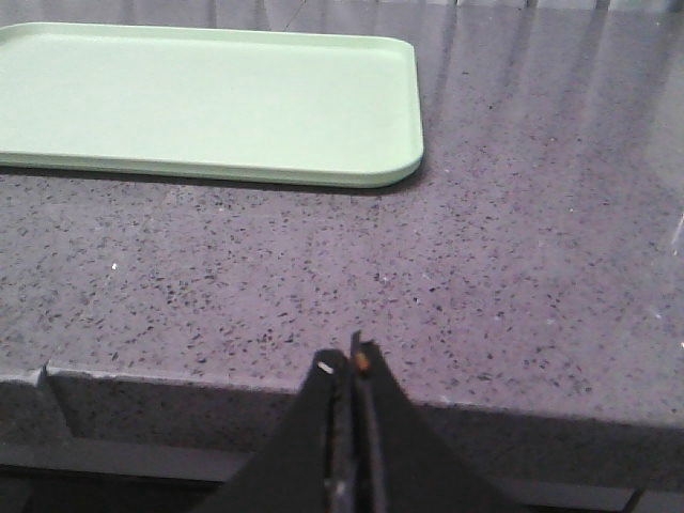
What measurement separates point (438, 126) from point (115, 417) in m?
0.265

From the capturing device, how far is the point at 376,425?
81mm

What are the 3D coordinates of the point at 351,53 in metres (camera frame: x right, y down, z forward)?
(0.011, -0.173, 0.481)

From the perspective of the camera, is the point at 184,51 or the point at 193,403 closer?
the point at 193,403

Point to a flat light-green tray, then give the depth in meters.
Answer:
(204, 102), 0.369 meters

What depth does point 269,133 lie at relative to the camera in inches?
13.18

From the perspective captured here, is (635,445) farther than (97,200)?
No

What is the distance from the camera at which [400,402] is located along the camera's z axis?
0.288 ft

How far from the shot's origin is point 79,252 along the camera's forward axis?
23.4 centimetres

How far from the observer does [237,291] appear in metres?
0.214

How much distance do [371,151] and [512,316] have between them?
0.149 meters

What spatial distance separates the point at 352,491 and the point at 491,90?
14.78 inches

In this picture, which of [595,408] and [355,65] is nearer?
[595,408]

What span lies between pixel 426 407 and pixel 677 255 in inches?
5.88

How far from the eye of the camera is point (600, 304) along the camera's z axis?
0.212 m

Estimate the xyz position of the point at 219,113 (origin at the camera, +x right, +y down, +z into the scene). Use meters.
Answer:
(-0.080, -0.088, 0.355)

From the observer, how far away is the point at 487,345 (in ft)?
0.631

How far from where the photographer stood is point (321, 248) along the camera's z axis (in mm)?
239
